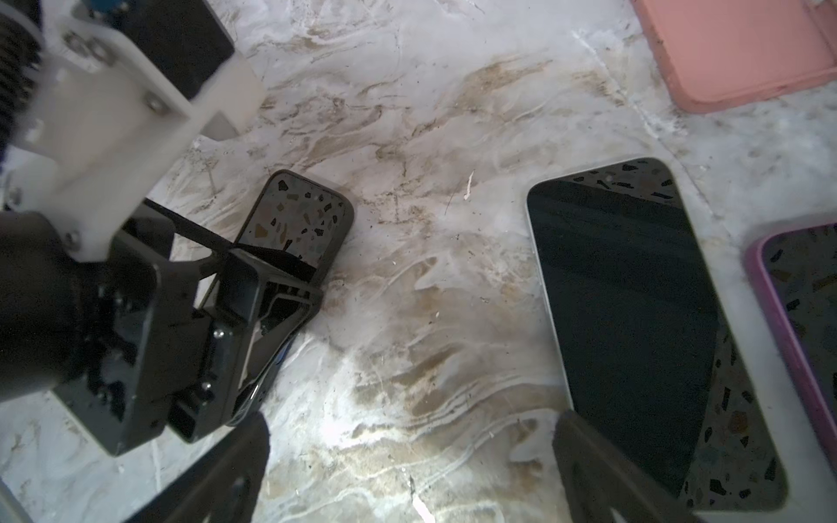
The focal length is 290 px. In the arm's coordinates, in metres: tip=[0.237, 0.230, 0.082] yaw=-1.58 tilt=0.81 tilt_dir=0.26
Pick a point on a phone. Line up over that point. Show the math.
Phone: at (658, 380)
Going straight down, the gripper lands at: (445, 399)
Offset right in the picture: about 0.096 m
Offset up in the picture: about 0.010 m
Picture right, in the arm's axes = (cos(yaw), sin(yaw)) = (cos(-1.58), sin(-1.58)) = (-0.009, -1.000)
Picture up, in the arm's axes = (-sin(yaw), cos(yaw)) = (1.000, -0.009)
Move = offset right * picture right + offset up * picture up = 0.096 * (-0.009, -1.000) + 0.010 * (1.000, -0.009) = (0.009, -0.096) m
Target = tip + move = (0.237, 0.230) + (0.009, -0.096) = (0.246, 0.134) m
Distance to move = sqrt(0.009^2 + (-0.096)^2) = 0.096 m
Lined up before moving (within 0.02 m)? 0.096 >= 0.02, so no
